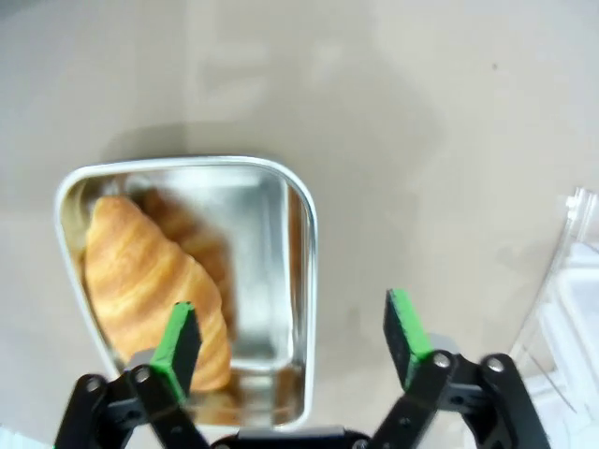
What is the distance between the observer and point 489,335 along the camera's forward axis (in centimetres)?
24.9

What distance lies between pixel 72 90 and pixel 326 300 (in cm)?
21.4

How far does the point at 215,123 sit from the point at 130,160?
0.057m

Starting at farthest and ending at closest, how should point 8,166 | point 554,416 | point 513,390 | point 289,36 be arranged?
point 554,416, point 8,166, point 289,36, point 513,390

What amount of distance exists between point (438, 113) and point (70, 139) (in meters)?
0.221

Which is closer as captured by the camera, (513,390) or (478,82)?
(513,390)

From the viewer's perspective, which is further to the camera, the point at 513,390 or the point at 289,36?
the point at 289,36

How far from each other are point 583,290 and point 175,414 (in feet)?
0.841

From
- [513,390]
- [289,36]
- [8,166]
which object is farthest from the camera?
[8,166]

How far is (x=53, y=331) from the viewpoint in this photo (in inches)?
9.49

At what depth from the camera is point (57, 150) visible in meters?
0.175

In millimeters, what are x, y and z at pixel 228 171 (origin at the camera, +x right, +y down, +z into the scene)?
(-40, -33, 187)

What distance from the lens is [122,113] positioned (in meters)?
0.169

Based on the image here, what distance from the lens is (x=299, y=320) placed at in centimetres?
23.3

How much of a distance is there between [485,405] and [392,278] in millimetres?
139

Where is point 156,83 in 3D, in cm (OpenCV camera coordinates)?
(-7.8, -8.1, 16.3)

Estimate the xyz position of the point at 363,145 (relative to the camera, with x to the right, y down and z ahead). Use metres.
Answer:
(0.035, -0.047, 0.182)

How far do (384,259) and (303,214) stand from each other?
61 mm

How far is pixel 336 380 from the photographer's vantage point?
0.263m

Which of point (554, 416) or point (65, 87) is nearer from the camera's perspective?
point (65, 87)

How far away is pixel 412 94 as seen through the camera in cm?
17.0

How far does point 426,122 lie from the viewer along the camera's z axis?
176 mm

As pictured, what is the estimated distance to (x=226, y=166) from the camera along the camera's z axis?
0.185 m
